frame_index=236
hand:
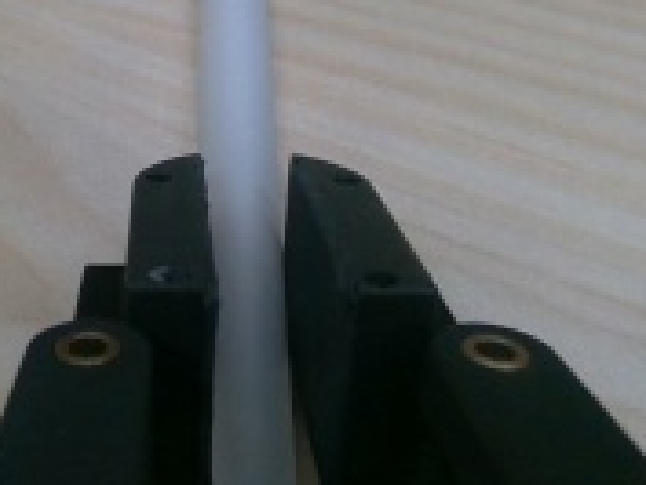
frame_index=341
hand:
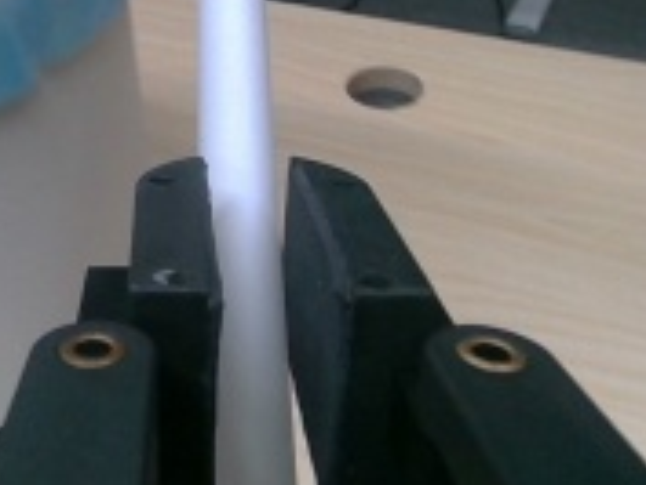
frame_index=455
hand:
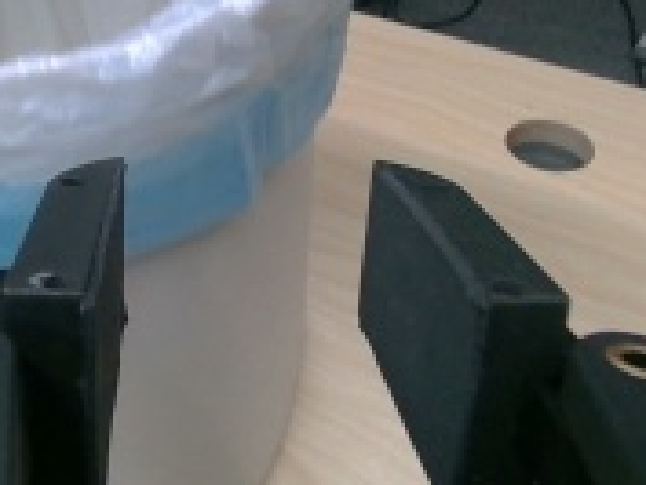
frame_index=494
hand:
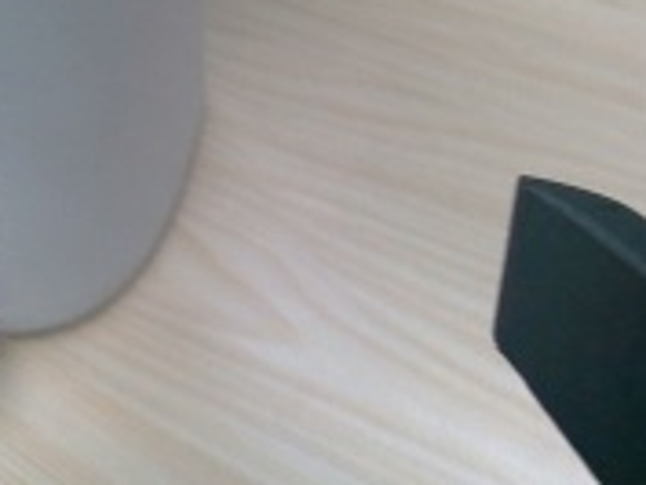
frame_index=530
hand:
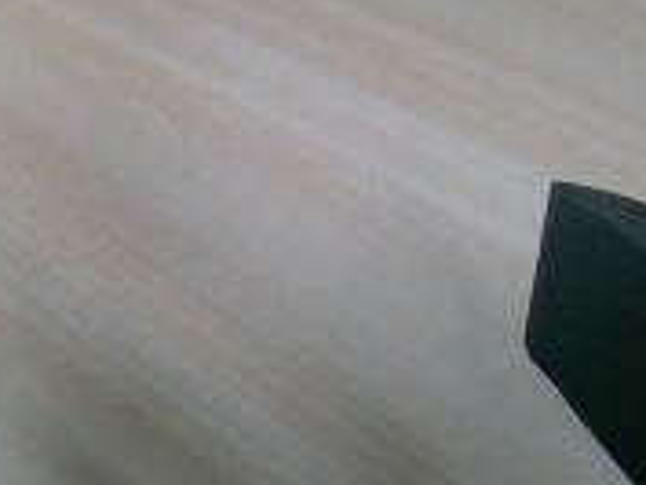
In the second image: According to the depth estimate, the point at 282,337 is 9.3 cm from the camera.
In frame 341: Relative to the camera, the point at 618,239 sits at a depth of 42.7 cm.
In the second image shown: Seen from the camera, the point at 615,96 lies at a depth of 51.0 cm.
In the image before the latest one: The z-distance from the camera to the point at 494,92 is 35.5 cm.
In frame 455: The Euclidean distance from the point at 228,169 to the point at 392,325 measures 8.5 cm.
